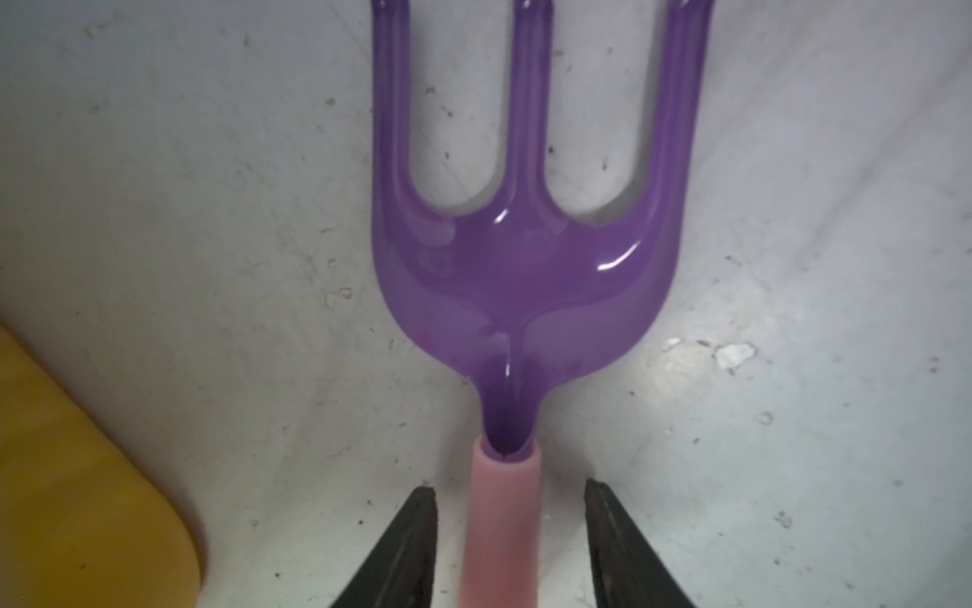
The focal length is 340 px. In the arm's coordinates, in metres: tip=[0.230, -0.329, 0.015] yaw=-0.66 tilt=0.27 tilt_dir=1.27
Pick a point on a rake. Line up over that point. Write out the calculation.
Rake: pixel (518, 274)
Where the gripper would land: (501, 498)
Error right in the image ~ 0.005 m
Error up in the image ~ 0.060 m
Image right, in the arm's axes = (cos(yaw), sin(yaw)) = (cos(-0.66), sin(-0.66)) = (0.790, -0.613)
Image up, in the arm's axes = (-sin(yaw), cos(yaw)) = (0.613, 0.790)
Move = error right * image right + error up * image up = 0.005 * (0.790, -0.613) + 0.060 * (0.613, 0.790) = (0.041, 0.044) m
Goal = tip + move = (0.230, -0.329) + (0.041, 0.044) = (0.271, -0.285) m
Length of the move = sqrt(0.041**2 + 0.044**2) = 0.060 m
Lined up already (within 0.02 m)? 0.060 >= 0.02, so no
